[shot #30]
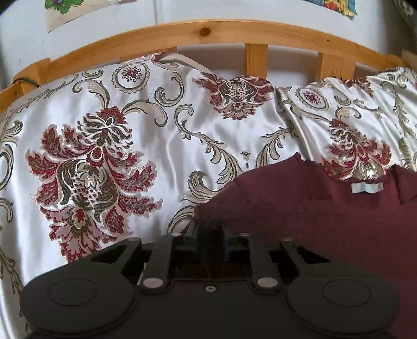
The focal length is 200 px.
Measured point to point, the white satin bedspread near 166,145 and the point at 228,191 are 11.6 cm apart.
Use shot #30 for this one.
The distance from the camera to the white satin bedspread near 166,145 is 25.9 cm.
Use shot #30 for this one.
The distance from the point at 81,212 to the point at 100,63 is 32.2 cm.
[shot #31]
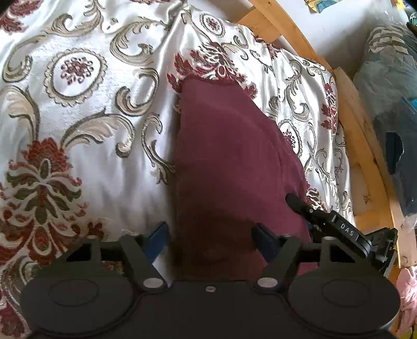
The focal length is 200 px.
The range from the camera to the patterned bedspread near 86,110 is 14.1 cm.
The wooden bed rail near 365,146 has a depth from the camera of 43.1 cm.
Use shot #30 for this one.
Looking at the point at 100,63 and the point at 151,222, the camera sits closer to the point at 151,222.
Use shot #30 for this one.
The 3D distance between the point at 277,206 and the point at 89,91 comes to 28.8 cm.
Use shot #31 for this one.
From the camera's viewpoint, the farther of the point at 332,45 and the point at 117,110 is the point at 332,45.
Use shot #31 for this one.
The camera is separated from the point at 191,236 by 15.1 cm.
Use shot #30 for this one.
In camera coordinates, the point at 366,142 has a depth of 23.1 cm.
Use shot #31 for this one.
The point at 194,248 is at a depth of 14.7 cm.
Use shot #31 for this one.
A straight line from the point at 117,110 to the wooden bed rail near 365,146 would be 60.3 cm long.
